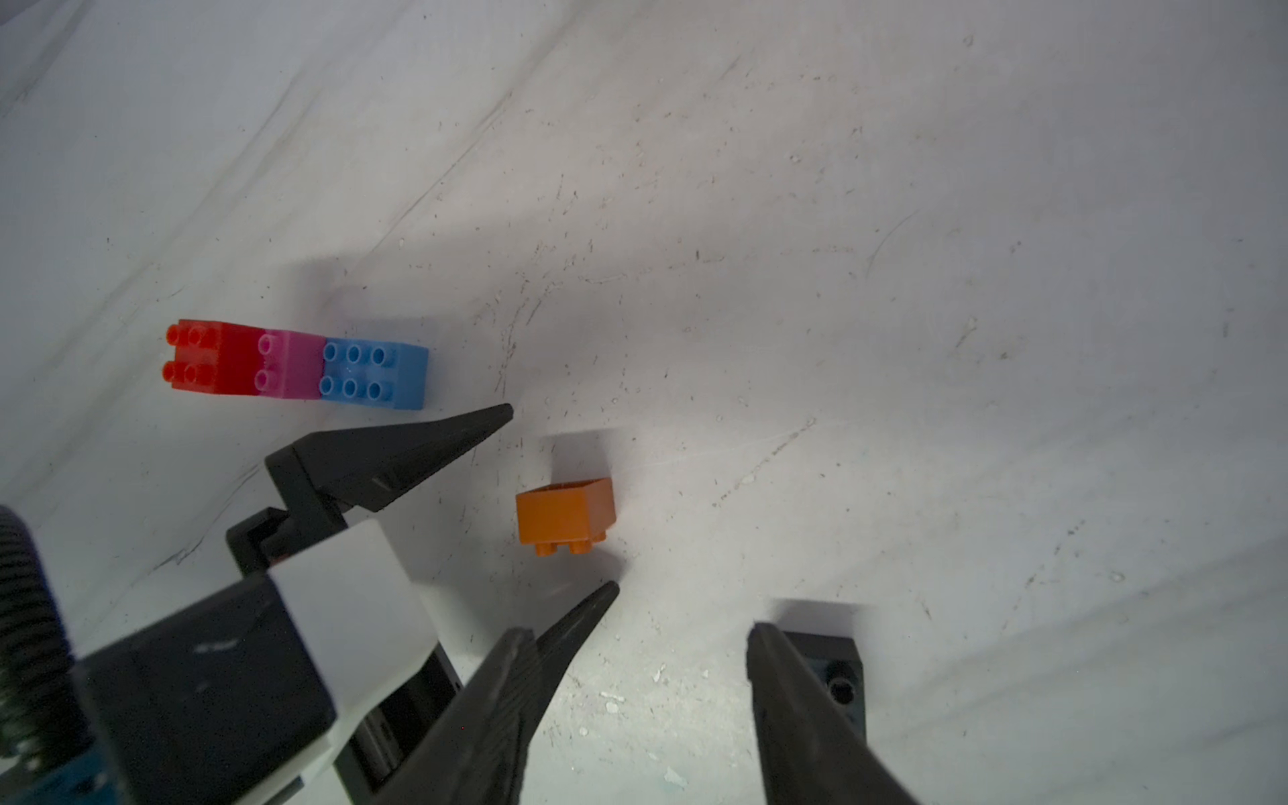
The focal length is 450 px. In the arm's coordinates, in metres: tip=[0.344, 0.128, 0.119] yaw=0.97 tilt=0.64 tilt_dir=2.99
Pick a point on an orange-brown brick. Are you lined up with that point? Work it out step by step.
Orange-brown brick: at (565, 512)
Where the gripper would land if lowered straight down: (712, 546)
Error right in the picture: about -0.054 m
Error up in the picture: about 0.015 m
Picture right, in the arm's axes = (cos(yaw), sin(yaw)) = (cos(0.97), sin(0.97)) = (0.565, 0.825)
Picture up, in the arm's axes = (-sin(yaw), cos(yaw)) = (-0.825, 0.565)
Move = error right * picture right + error up * picture up = -0.054 * (0.565, 0.825) + 0.015 * (-0.825, 0.565) = (-0.043, -0.036) m
New position = tip + move = (0.344, 0.128) + (-0.043, -0.036) = (0.301, 0.092) m
Length of the move = sqrt((-0.043)^2 + (-0.036)^2) = 0.056 m
Lined up (within 0.02 m)? 0.056 >= 0.02, so no
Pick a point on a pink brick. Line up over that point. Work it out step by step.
Pink brick: at (288, 378)
Where the gripper would land if lowered straight down: (712, 546)
Error right in the picture: about -0.201 m
Error up in the picture: about 0.068 m
Picture right, in the arm's axes = (cos(yaw), sin(yaw)) = (cos(0.97), sin(0.97)) = (0.565, 0.825)
Picture up, in the arm's axes = (-sin(yaw), cos(yaw)) = (-0.825, 0.565)
Move = error right * picture right + error up * picture up = -0.201 * (0.565, 0.825) + 0.068 * (-0.825, 0.565) = (-0.170, -0.127) m
New position = tip + move = (0.344, 0.128) + (-0.170, -0.127) = (0.174, 0.001) m
Length of the move = sqrt((-0.170)^2 + (-0.127)^2) = 0.212 m
Lined up already (within 0.02 m)? 0.212 >= 0.02, so no
